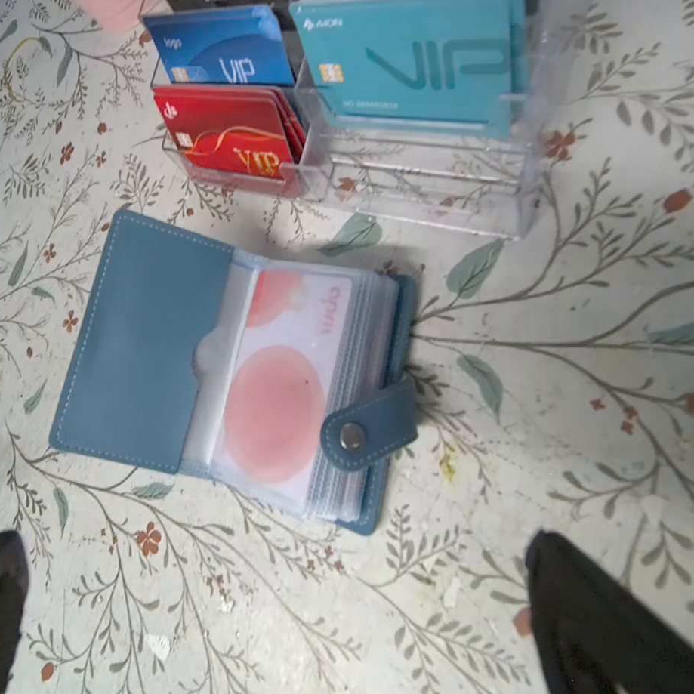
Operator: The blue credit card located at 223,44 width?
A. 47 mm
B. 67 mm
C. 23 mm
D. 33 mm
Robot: D
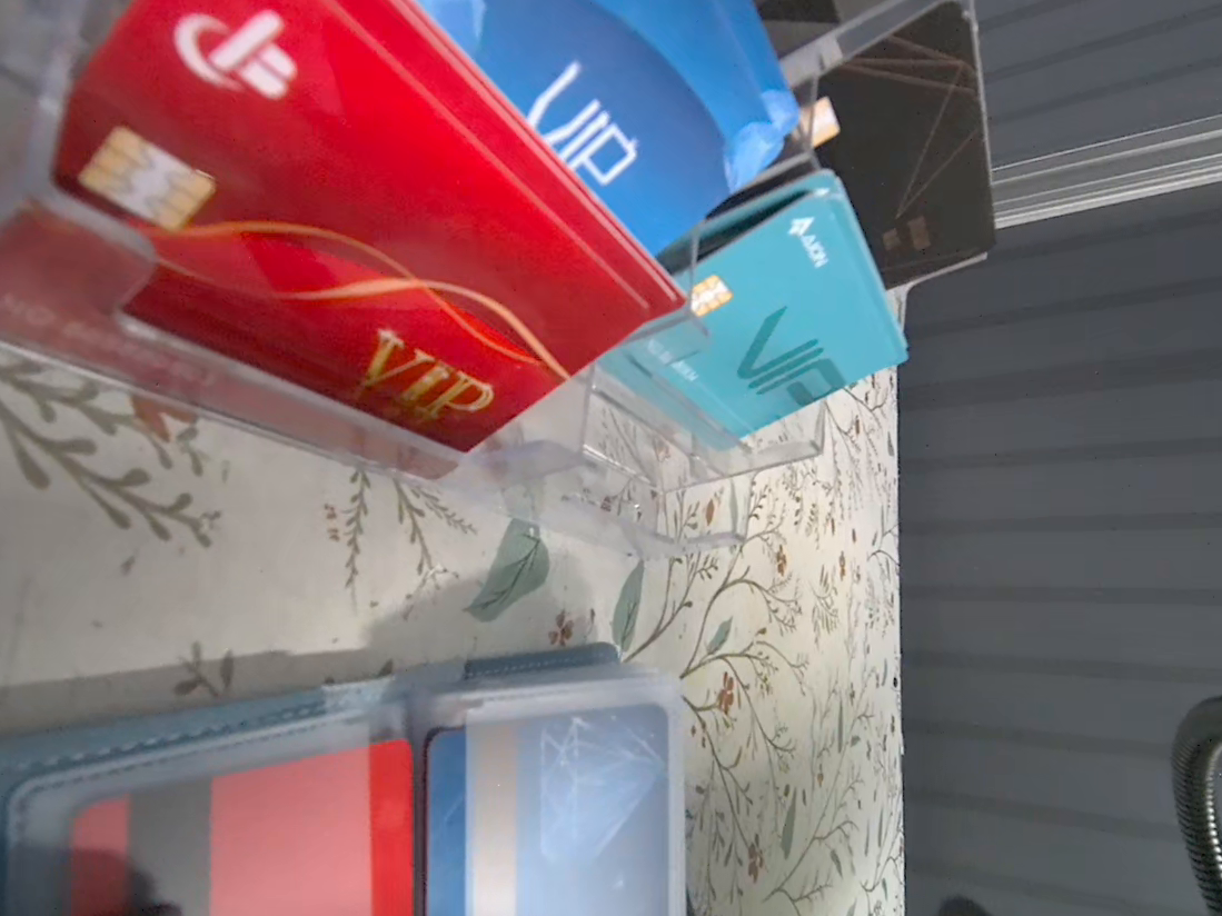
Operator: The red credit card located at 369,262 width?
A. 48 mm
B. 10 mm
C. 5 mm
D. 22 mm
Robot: A
